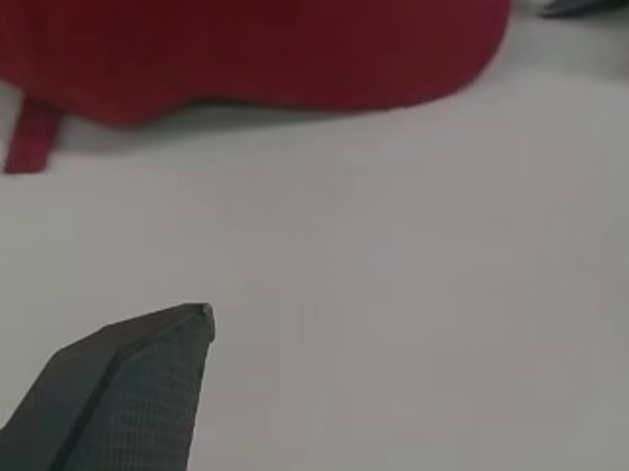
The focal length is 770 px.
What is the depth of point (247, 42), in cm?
30.3
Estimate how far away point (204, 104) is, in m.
0.324
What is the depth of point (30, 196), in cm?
28.5
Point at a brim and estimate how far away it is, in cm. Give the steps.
Position in the image: (411, 26)
Edges: (319, 13), (500, 42)
Span in pixels = √((500 − 319)² + (42 − 13)²) = 183 px
Real span ≈ 8.2 cm
Distance = focal length × real span / span in pixels = 770 × 8.2 / 183 = 34.5 cm
